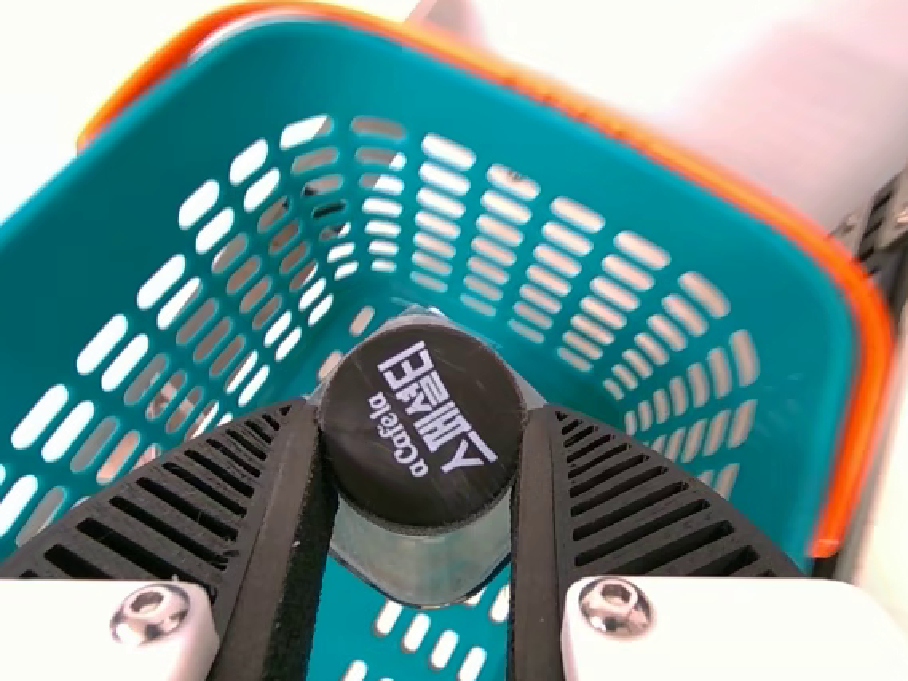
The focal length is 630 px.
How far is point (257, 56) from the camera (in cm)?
24.0
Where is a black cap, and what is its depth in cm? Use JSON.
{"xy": [422, 405], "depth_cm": 11.7}
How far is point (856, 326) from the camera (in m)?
0.211
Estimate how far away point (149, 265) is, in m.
0.244
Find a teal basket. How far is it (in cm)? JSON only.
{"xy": [318, 181], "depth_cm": 31.2}
